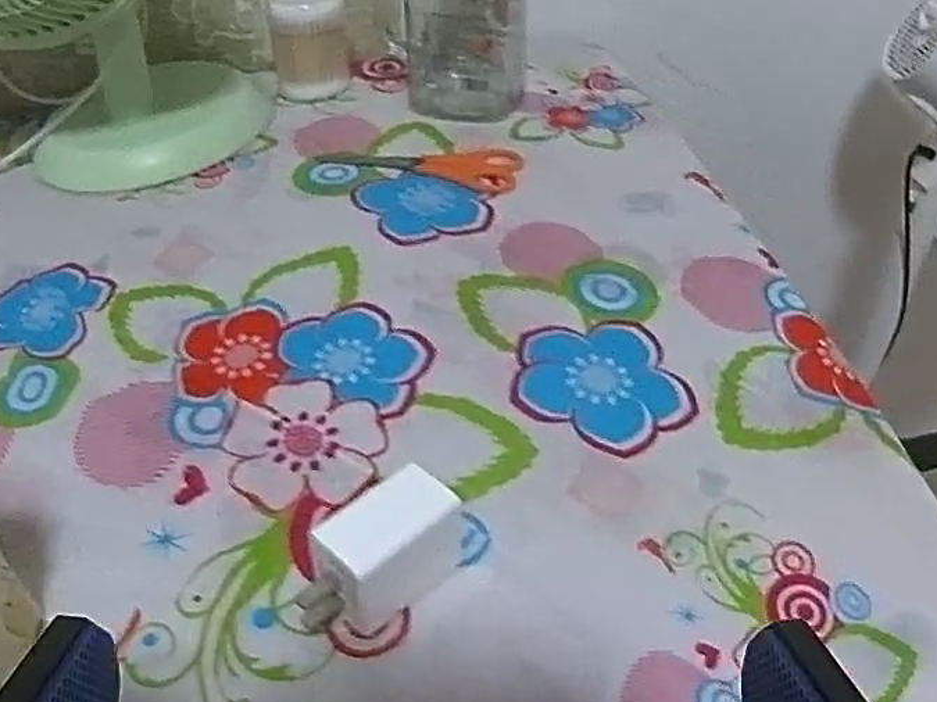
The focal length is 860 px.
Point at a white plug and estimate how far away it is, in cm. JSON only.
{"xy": [392, 544], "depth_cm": 26.8}
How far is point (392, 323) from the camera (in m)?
0.41
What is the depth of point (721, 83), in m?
0.72
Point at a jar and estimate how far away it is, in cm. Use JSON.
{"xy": [307, 24], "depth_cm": 55.9}
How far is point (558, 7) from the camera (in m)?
0.66
